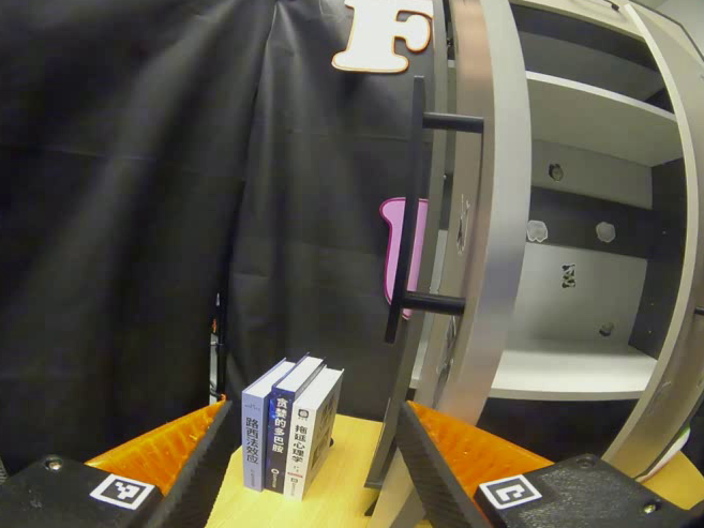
How far from the camera would you say the spot at column 352, row 367 is, in inches?
Answer: 30.7 inches
How far from the camera would you say the spot at column 59, row 191 is, in inches?
Answer: 12.5 inches
How far from the camera would you say the spot at column 300, row 43 is, in inches?
Answer: 27.6 inches
How far from the camera would you say the spot at column 430, row 439 is, in inches?
Answer: 4.2 inches
How far from the camera would you say the spot at column 148, row 327 is, in inches?
Answer: 19.1 inches
How far from the camera would you say the spot at column 443, row 448 is, in inches?
Answer: 4.0 inches
What depth would a depth sensor at the camera report for the spot at column 122, row 114, in inches?
Answer: 15.0 inches
Next, the distance between the spot at column 443, row 448 and the spot at column 59, row 191. Report lengths in inches.
Answer: 19.7 inches
